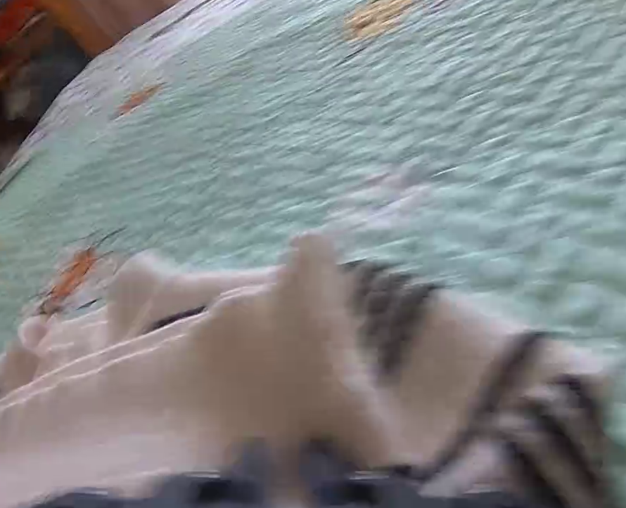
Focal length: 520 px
Q1. If I'm looking through this camera, how far away is pixel column 442, row 85 in cm? Just the number.
A1. 28.4

Q2. Need depth of pixel column 14, row 237 from the camera. Use cm. Just the number.
A2. 59.4

Q3. Pixel column 142, row 119 and pixel column 328, row 62: which one is nearer to the camera?
A3. pixel column 328, row 62

Q4. Pixel column 142, row 119 from pixel column 126, row 124, distance in cm? Just the number.
A4. 4.1

Q5. Which is nearer to the camera, would you say: pixel column 117, row 69 or pixel column 381, row 149?
A5. pixel column 381, row 149

Q6. Is pixel column 126, row 124 at less than 100 cm from the camera? (yes/no)
A6. Yes.

